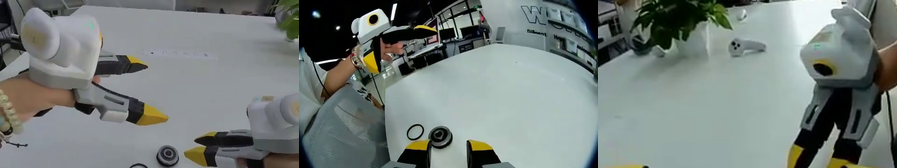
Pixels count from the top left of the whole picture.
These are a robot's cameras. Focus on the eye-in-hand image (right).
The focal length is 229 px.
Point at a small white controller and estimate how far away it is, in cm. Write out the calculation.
Pixel: (747, 46)
Opposite edges: (728, 47), (765, 47)
Span in the image = 765 − 728 = 37 px
Physical span ≈ 12.8 cm
Depth = focal length × physical span ÷ span in the image = 229 × 12.8 ÷ 37 = 79.2 cm
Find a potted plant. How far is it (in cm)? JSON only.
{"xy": [678, 12], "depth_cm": 75.3}
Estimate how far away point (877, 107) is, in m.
0.222
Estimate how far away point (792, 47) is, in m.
0.786
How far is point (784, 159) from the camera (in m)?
0.324
